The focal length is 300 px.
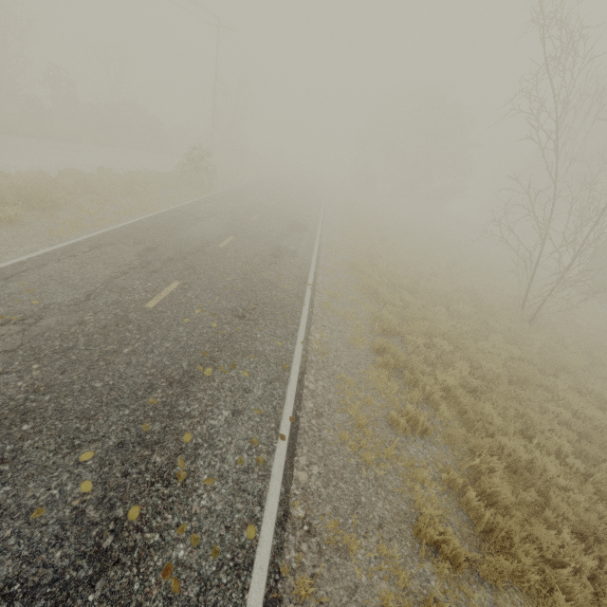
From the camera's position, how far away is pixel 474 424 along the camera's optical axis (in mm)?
6941

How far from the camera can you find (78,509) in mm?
3402

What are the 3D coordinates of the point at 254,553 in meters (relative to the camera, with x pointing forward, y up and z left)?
(3.57, -2.94, 0.57)

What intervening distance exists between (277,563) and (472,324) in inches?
402

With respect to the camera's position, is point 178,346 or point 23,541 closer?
point 23,541

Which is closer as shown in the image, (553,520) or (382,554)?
(382,554)

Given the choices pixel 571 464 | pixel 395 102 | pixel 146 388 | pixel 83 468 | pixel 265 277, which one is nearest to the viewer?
pixel 83 468

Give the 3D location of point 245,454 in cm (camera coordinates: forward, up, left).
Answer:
(458, -228, 88)

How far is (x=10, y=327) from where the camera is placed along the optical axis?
5.43m

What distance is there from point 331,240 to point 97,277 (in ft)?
41.9

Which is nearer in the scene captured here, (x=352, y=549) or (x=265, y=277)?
(x=352, y=549)

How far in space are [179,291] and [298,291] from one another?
3.76m

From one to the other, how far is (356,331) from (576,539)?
5.86 m

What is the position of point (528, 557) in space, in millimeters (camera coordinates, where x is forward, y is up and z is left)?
(4199, -3510, -3117)

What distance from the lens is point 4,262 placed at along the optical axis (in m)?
7.31

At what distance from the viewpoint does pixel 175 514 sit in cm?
365

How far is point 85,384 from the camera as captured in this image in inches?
189

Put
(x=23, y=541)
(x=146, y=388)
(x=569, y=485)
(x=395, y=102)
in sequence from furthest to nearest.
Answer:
(x=395, y=102) > (x=569, y=485) > (x=146, y=388) > (x=23, y=541)

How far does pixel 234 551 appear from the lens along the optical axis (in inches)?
139

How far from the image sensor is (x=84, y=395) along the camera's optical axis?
4625 millimetres

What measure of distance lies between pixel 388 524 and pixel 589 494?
4.32 metres

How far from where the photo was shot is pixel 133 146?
29953mm
